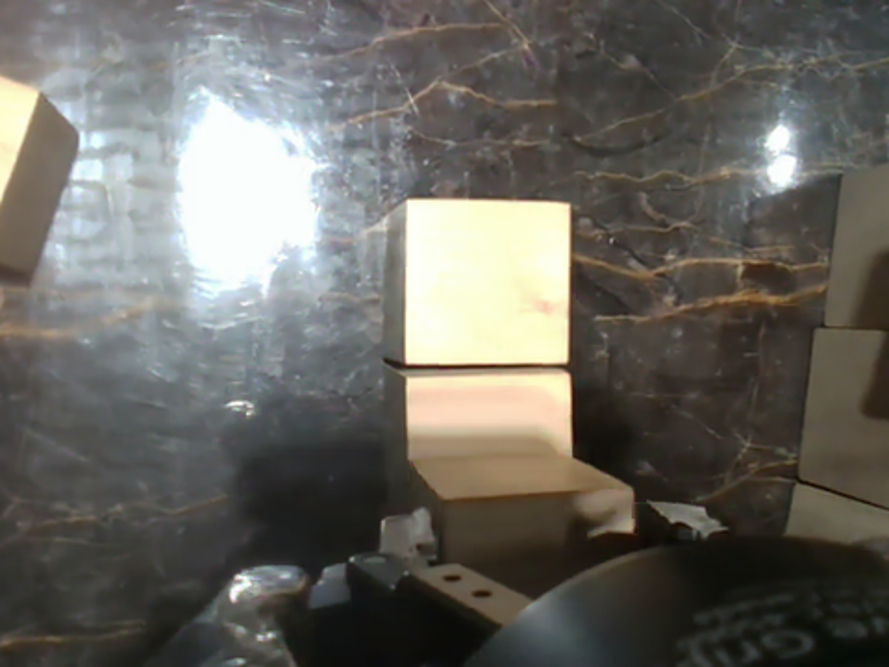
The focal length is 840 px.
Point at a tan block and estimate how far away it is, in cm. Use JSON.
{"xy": [863, 417], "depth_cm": 28.8}
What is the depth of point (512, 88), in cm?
29.6
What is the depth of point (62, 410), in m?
0.276
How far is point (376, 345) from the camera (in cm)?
29.3
